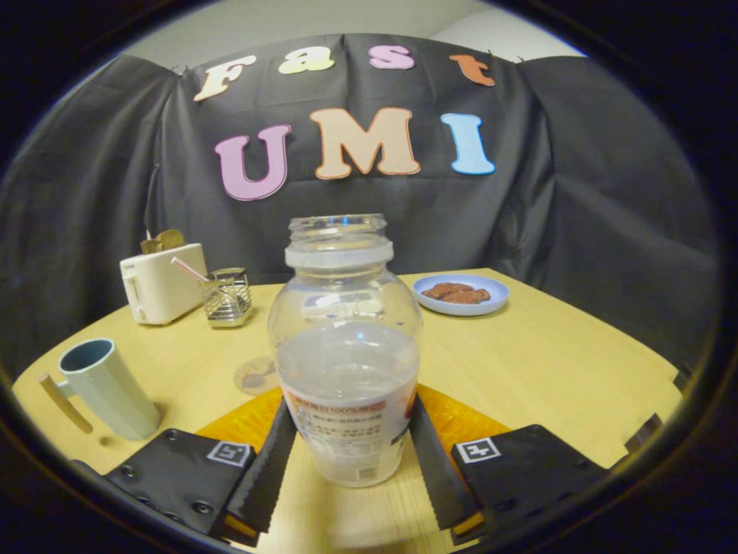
I'd like the distance from the camera to the point at <503, 145>. Tell me briefly. -> 66.0 centimetres or so.
What's the length of the vector from the point at <312, 430> to the point at <478, 348>? Tell me briefly. -> 26.6 centimetres
What distance separates the point at <443, 430> from the camera? Tell me briefly. -> Close to 8.5 centimetres.
Could you check if the point at <312, 430> is closer to the camera than 20 centimetres? (yes/no) -> yes
How far is the point at <396, 422> from me, looking through this camera? Answer in a sentence. -> The point at <396, 422> sits about 9.5 centimetres away.
Estimate the real-world distance between the point at <396, 422> and the point at <443, 430>. Answer in a sentence. -> That's roughly 2.2 centimetres.
How far away does the point at <562, 221> sit from the point where this was shot? Tell me briefly. -> Approximately 67.1 centimetres.
